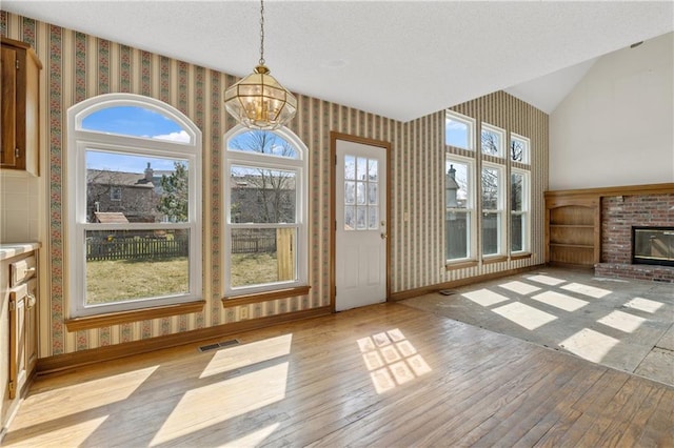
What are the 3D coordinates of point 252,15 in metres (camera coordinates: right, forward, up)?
(-0.58, 2.27, 1.42)

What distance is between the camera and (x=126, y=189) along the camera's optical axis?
9.29 ft

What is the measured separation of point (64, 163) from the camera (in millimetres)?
2527

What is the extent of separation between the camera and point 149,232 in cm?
291

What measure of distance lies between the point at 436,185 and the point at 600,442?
3.90m

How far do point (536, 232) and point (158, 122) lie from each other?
24.2ft

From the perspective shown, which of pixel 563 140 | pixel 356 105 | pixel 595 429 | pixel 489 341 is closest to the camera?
pixel 595 429

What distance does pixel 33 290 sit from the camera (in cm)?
232

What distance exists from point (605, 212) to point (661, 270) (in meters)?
1.42

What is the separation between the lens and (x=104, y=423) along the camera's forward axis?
1844 mm

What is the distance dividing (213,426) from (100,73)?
2.73 meters

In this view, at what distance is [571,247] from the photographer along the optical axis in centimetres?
727

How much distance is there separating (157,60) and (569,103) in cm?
812

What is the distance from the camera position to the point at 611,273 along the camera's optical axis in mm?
6371

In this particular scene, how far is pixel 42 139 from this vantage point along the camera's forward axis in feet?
7.97

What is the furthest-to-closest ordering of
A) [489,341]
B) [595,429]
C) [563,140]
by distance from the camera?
[563,140] > [489,341] > [595,429]

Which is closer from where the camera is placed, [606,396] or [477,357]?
[606,396]

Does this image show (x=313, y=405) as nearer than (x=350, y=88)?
Yes

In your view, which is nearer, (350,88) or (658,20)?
(658,20)

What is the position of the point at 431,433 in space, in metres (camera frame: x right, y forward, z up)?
(0.50, 1.76, -1.11)

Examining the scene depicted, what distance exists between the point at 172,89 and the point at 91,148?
828 millimetres

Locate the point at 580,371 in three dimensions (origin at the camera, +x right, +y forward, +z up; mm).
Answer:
(1789, 2443, -1086)

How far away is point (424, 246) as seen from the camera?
198 inches
